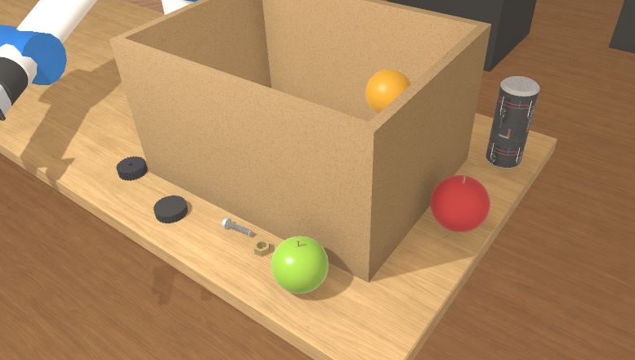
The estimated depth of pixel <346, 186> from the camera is 566 millimetres.
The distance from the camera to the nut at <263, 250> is 674 millimetres.
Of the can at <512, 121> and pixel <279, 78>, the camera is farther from pixel <279, 78>.
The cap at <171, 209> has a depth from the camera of 738 millimetres.
